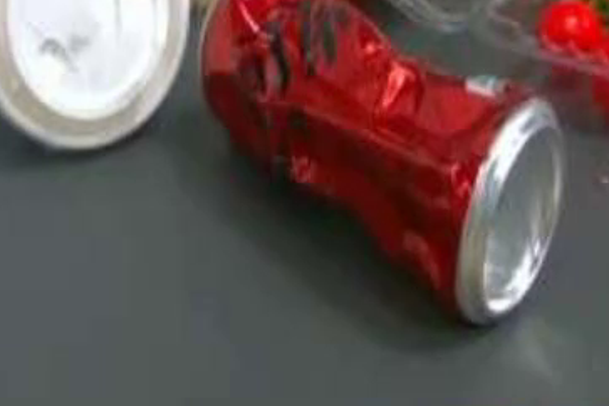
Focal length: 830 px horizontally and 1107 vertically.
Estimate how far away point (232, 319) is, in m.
0.265
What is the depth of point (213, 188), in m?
0.320
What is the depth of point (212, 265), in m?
0.286
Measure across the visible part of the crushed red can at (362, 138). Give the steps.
Real size: about 13.4 cm
Edge pixels: (204, 58), (552, 235)
Apparent size = sqrt((552 - 204)^2 + (235 - 58)^2) = 390 px
